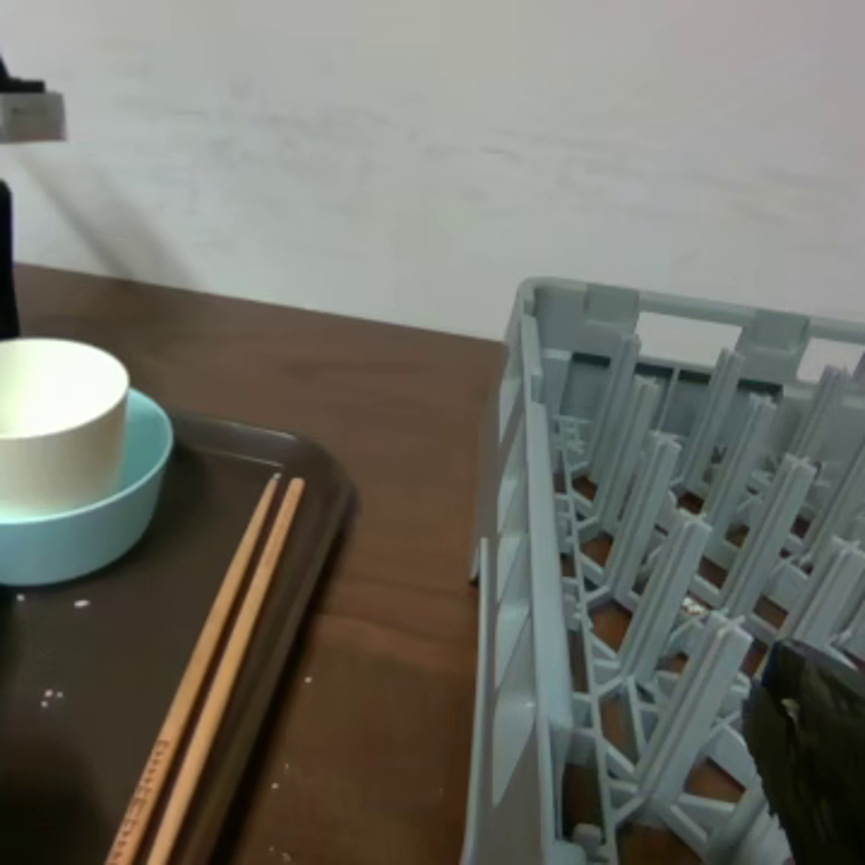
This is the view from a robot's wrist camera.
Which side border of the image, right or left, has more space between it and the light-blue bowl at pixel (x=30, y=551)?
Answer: right
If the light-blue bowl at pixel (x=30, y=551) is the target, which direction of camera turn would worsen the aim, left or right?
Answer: right
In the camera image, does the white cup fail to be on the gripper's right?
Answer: yes
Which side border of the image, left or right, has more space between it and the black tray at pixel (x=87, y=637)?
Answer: right
